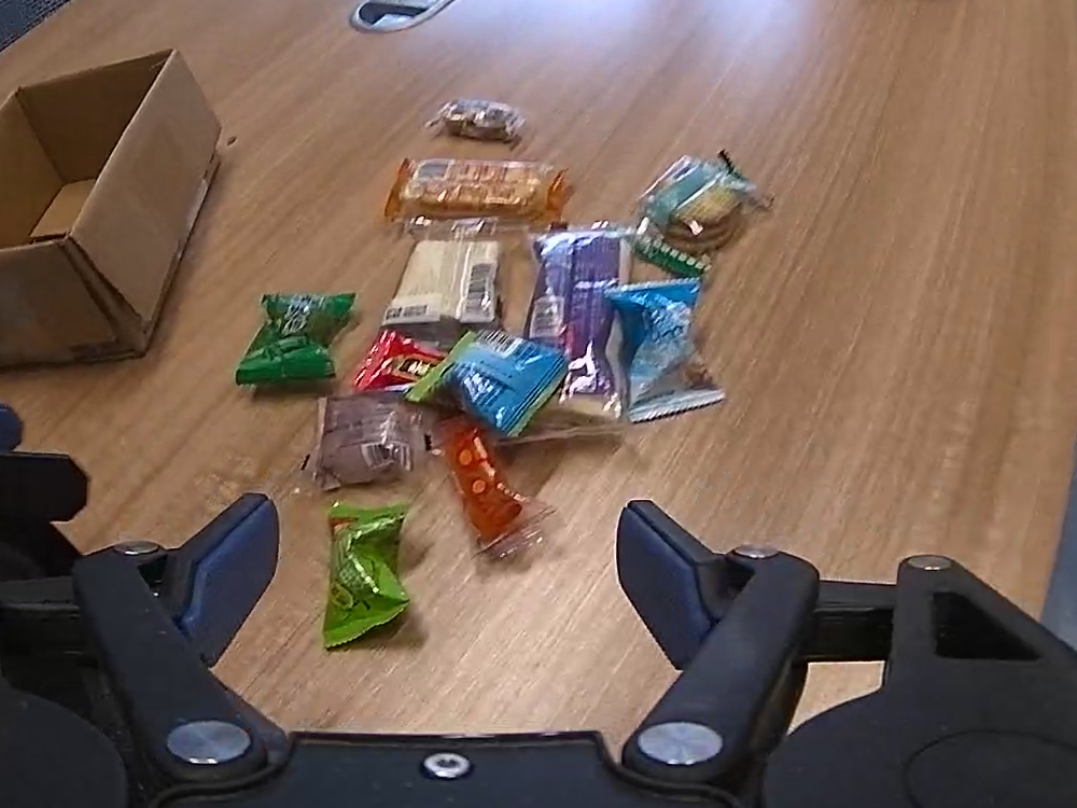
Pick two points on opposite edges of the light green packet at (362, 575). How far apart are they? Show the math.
Actual size ≈ 3.0 cm
Edge pixels: (328, 575), (400, 577)
Size in the image = sqrt((400 - 328)^2 + (577 - 575)^2) = 72 px
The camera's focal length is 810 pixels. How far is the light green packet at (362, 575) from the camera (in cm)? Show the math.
Distance from the camera = focal length * actual size / size in the image = 810 * 3.0 / 72 = 33.8 cm
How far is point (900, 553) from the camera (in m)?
0.29
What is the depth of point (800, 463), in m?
0.33
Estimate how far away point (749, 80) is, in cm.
52.8
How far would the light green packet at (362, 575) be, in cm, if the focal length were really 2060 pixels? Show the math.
Distance from the camera = focal length * actual size / size in the image = 2060 * 3.0 / 72 = 85.8 cm
